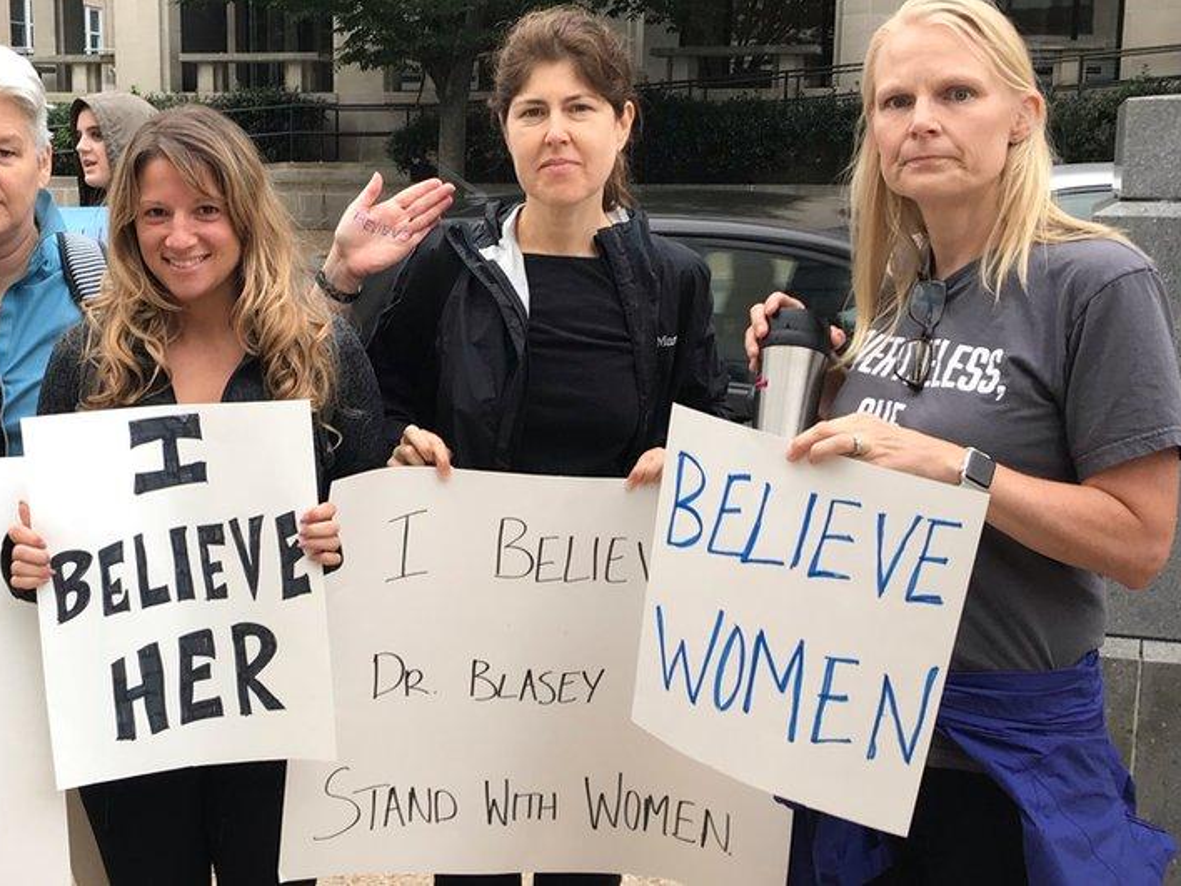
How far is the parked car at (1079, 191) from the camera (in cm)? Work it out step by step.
Edge pixels: (1052, 191), (1116, 191)
Actual size ≈ 27.9 cm
Size in the image = 1116 - 1052 = 64 px
Focal length ≈ 1410 px
Distance from the camera = focal length * actual size / size in the image = 1410 * 27.9 / 64 = 614.7 cm
